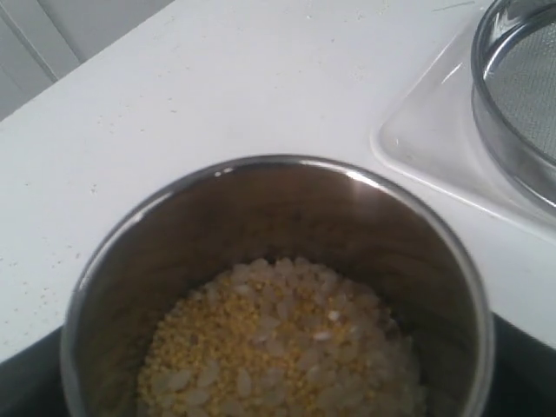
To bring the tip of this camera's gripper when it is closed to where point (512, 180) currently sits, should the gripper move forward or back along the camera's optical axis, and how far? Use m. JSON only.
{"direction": "forward", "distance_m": 0.131}

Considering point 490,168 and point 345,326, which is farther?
point 490,168

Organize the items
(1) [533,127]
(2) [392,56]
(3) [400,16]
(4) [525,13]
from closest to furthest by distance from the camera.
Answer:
(1) [533,127] < (4) [525,13] < (2) [392,56] < (3) [400,16]

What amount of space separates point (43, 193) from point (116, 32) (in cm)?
67.0

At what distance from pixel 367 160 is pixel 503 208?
8.7cm

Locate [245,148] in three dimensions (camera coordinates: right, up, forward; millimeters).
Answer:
(-24, 31, 323)

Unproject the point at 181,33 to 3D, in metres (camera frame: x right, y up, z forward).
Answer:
(-0.098, 0.160, 0.440)

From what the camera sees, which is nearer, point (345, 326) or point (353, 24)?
point (345, 326)

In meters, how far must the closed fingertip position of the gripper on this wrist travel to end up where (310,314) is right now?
0.03

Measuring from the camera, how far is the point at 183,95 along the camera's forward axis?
37.8 centimetres

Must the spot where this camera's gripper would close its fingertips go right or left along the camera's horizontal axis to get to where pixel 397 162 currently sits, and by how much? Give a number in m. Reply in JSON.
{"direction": "right", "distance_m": 0.077}

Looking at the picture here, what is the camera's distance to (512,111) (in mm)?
276

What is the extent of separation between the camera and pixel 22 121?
40.5cm

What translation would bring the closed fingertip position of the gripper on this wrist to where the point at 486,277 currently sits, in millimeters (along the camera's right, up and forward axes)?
(111, -16, 112)

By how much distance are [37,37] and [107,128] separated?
0.58 m

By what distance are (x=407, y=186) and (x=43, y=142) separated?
30.9 centimetres

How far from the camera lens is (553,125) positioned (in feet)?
0.87

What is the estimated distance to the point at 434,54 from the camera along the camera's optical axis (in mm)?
338

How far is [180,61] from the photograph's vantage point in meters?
0.41

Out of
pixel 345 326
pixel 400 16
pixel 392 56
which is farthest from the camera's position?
pixel 400 16

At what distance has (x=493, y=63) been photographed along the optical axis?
0.30 meters

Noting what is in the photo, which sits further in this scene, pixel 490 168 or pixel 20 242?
pixel 20 242

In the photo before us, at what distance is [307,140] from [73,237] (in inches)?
7.17

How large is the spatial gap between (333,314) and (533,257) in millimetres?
189

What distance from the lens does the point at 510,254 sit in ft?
0.78

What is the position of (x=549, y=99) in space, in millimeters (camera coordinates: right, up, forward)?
(176, 58, 279)

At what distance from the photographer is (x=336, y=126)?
1.038 ft
